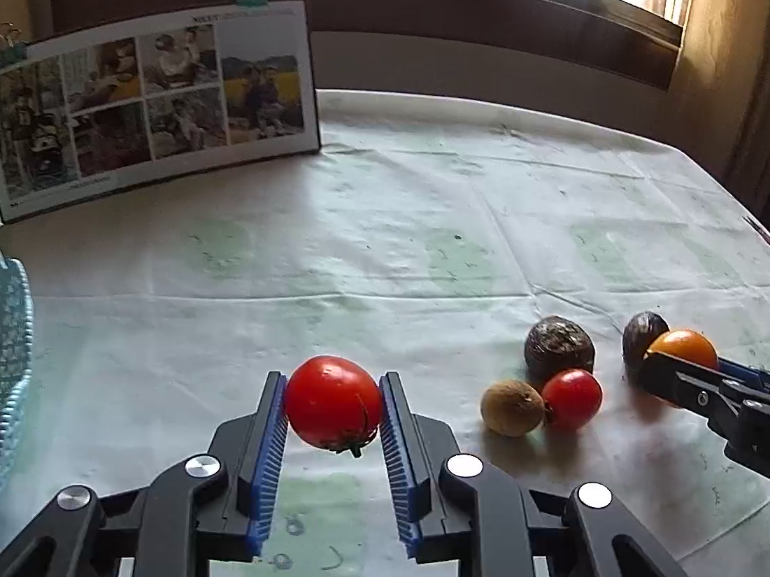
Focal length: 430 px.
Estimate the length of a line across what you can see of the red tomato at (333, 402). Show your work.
True size ≈ 2.5 cm
Edge pixels: (319, 446), (347, 360)
Apparent size = √((347 - 319)² + (446 - 360)²) = 90 px
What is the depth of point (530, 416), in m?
0.160
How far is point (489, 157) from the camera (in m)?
0.382
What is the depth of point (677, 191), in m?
0.379
